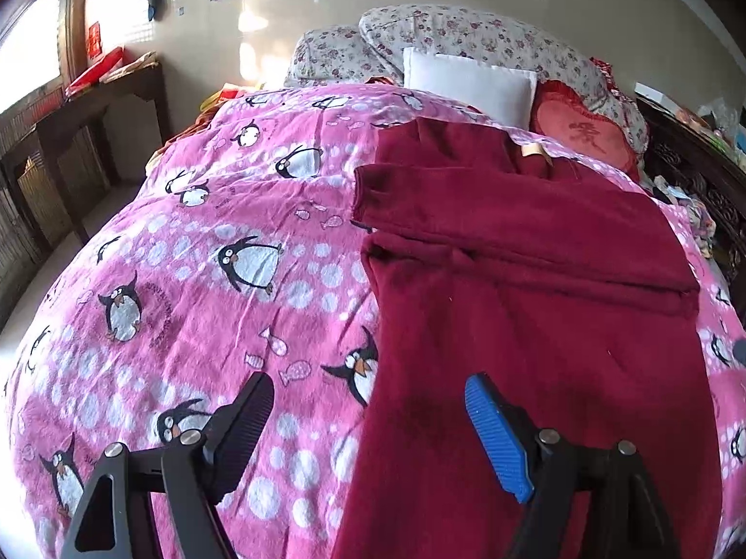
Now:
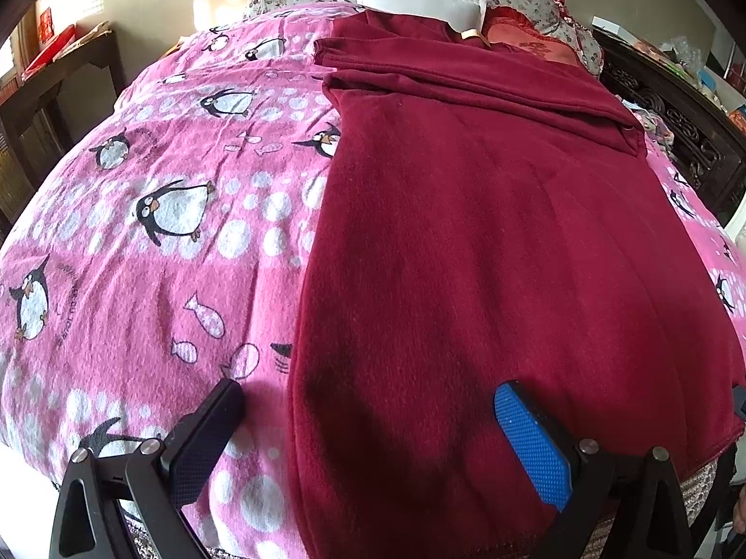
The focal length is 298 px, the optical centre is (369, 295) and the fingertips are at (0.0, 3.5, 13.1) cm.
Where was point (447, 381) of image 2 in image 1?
out of view
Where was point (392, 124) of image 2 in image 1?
[438, 345]
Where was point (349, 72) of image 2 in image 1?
[393, 239]
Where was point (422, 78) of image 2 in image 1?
[478, 252]
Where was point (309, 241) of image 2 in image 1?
[337, 518]
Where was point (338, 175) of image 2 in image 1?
[371, 438]
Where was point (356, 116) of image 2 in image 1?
[398, 332]
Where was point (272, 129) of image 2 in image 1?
[299, 328]
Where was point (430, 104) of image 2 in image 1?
[484, 295]
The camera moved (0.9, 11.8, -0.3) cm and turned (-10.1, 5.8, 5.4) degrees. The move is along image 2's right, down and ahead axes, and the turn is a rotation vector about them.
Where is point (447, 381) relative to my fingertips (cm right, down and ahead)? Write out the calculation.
Same point in image 1: out of view, so can't triangulate
Estimated depth: about 10.3 cm
Right of the camera: about 2.8 cm
Down from the camera: about 3.2 cm
Offset = (right, down, depth) - fingertips = (2.8, 3.2, 10.3) - (0.0, 3.5, 13.1) = (2.8, -0.3, -2.8) cm
Between the fingers? maybe
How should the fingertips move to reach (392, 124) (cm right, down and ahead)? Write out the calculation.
Same point in image 1: (438, 345)
Lens distortion: too large to triangulate
Estimated depth: about 17.9 cm
Right of the camera: about 1.5 cm
Down from the camera: about -11.7 cm
Offset = (right, down, depth) - fingertips = (1.5, -11.7, 17.9) - (0.0, 3.5, 13.1) = (1.5, -15.2, 4.8) cm
Between the fingers? no
